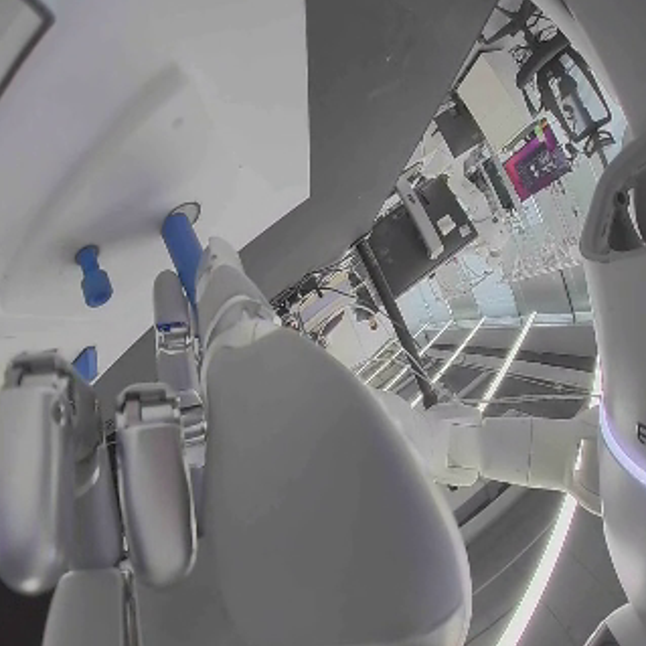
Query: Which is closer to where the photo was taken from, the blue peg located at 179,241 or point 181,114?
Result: Point 181,114.
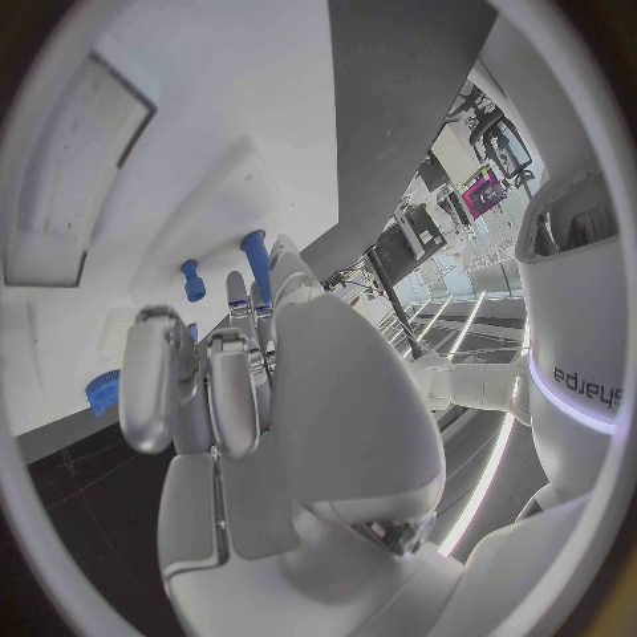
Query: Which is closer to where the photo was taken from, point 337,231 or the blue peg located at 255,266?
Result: The blue peg located at 255,266.
